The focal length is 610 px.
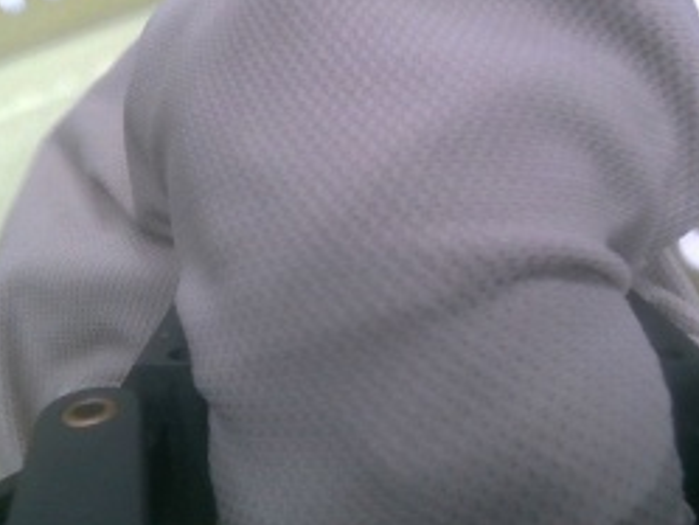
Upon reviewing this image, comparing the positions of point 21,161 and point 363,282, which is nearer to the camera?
point 363,282

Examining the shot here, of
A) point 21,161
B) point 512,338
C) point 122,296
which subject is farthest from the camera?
point 21,161

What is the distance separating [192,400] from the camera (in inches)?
3.06

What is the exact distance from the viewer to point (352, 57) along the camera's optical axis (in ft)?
0.241

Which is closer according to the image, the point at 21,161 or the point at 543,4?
the point at 543,4

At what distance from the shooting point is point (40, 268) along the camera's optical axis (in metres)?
0.107

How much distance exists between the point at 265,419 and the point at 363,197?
2.9cm

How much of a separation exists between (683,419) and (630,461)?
1.5cm

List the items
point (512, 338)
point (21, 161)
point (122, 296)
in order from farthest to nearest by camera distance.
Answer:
point (21, 161) → point (122, 296) → point (512, 338)

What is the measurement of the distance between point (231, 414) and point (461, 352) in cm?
2.9

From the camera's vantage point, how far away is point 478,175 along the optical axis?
71 mm

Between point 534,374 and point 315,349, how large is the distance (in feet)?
0.080

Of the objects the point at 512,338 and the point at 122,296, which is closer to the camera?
the point at 512,338

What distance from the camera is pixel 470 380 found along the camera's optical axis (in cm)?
6.6

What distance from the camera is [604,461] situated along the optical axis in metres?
0.065

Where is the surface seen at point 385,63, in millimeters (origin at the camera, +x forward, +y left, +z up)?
(73, -4, 24)

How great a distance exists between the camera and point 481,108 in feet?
0.235

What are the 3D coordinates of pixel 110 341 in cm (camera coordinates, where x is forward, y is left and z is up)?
(10.6, 4.2, -1.4)

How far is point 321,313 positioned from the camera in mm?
70

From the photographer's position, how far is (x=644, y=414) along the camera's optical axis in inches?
2.69

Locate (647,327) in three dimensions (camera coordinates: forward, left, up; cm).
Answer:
(8.5, -4.1, -0.9)

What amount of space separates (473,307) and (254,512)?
36 mm
